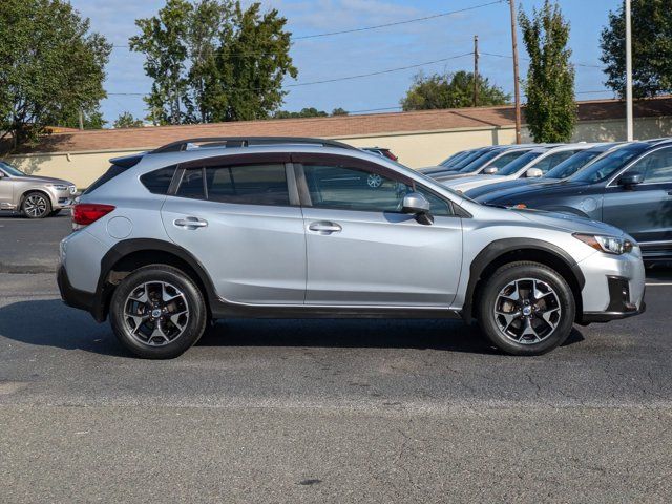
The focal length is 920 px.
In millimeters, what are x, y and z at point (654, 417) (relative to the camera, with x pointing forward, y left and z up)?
(5633, -1944, -1009)

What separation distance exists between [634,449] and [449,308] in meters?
2.40

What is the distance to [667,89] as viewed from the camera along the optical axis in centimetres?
4566

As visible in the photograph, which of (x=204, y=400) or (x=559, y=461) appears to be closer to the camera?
(x=559, y=461)

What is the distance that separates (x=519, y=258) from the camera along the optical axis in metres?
7.39

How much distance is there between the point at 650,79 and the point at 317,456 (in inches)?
1840

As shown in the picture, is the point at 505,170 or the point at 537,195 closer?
the point at 537,195

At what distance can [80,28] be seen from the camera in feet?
162

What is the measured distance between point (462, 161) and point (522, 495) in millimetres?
22538

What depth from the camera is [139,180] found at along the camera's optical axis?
291 inches

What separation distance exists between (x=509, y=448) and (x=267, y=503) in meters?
1.50

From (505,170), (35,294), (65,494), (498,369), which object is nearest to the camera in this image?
(65,494)

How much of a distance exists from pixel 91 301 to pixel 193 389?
138 centimetres

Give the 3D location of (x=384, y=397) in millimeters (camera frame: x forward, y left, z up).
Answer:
(6188, -327, -975)

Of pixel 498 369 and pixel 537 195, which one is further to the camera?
pixel 537 195

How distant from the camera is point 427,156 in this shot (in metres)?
49.9

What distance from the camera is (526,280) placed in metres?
7.21

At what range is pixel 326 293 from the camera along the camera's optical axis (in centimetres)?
721

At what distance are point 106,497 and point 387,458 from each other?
1.48 m

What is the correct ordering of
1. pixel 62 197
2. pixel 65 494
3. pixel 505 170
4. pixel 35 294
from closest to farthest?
1. pixel 65 494
2. pixel 35 294
3. pixel 505 170
4. pixel 62 197

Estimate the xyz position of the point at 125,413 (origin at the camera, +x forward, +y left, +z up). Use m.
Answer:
(5.88, 1.34, -1.03)

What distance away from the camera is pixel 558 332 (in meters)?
7.20

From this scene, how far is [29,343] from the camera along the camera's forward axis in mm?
8023
